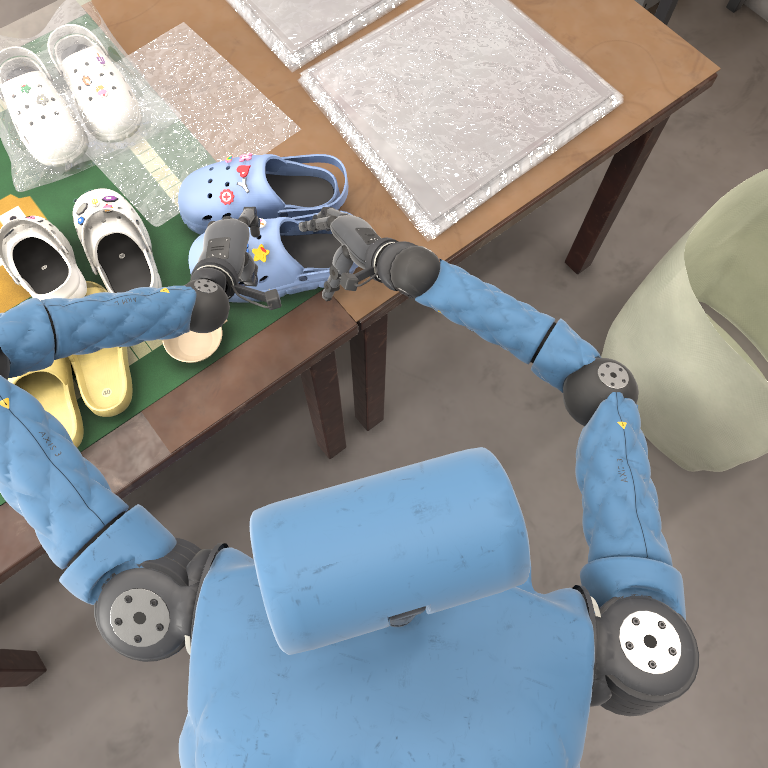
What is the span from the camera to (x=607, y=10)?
5.000ft

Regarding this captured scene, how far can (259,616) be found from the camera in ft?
2.16

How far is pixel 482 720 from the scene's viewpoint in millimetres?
615

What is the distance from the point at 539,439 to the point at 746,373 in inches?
24.89

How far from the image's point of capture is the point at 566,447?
6.349 feet

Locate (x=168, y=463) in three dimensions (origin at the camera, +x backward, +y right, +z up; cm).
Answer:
(-115.2, -35.3, -13.0)

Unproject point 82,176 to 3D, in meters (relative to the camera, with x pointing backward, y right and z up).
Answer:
(-1.339, -0.574, 0.395)

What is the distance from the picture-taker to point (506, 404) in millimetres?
1981

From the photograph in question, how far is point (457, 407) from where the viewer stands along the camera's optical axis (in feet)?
6.48

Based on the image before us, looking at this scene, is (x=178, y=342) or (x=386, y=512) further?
(x=178, y=342)

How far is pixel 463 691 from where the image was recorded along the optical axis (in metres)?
0.63

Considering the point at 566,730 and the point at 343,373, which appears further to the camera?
the point at 343,373

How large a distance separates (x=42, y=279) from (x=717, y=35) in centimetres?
247.8

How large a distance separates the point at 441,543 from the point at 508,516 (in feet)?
0.18

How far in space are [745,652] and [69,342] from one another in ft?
5.64

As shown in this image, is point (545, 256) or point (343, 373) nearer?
point (343, 373)

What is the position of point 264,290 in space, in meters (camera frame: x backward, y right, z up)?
(-1.207, -0.205, 0.160)

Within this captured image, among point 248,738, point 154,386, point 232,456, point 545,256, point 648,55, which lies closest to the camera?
point 248,738

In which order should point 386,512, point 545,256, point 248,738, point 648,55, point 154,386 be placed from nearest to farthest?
point 386,512
point 248,738
point 154,386
point 648,55
point 545,256

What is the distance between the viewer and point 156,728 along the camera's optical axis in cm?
165.9

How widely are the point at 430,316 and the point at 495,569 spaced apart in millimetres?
1601

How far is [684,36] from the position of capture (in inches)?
99.45

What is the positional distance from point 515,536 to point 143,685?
1490 millimetres
